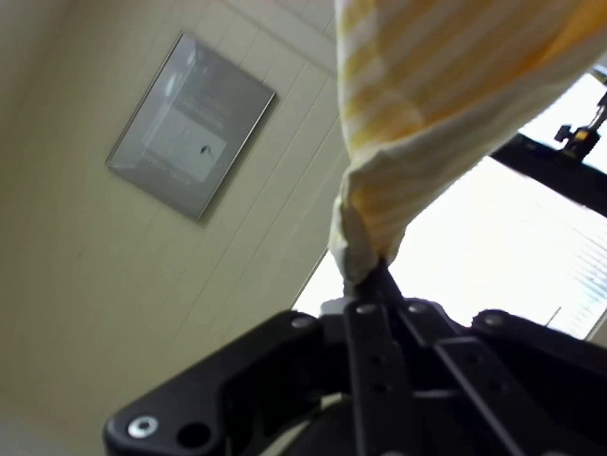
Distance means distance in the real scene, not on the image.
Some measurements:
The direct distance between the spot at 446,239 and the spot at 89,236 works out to 1454 mm.
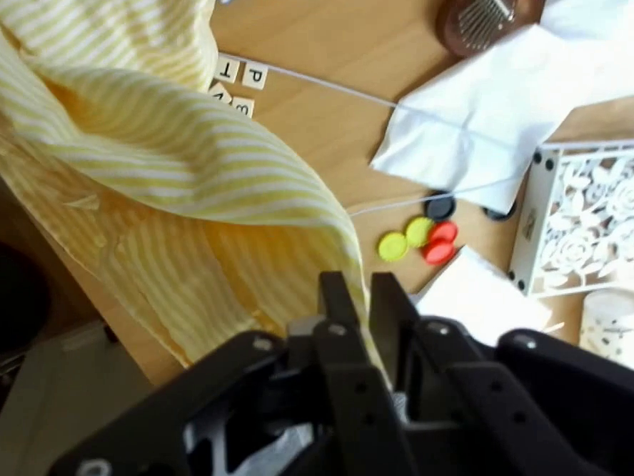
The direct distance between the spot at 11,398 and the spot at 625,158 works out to 1300 mm.
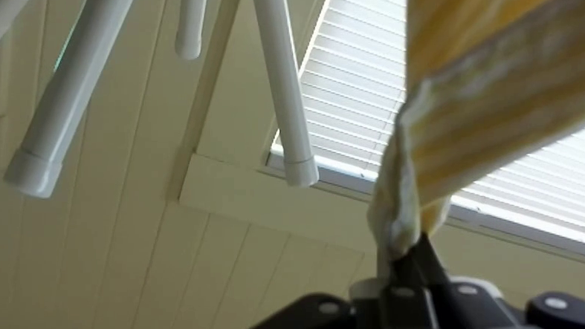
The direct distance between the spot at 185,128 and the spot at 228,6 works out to 245 mm.
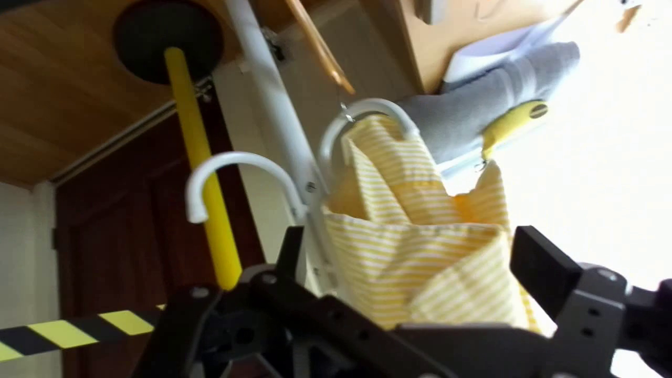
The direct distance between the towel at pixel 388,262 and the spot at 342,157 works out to 177 mm.
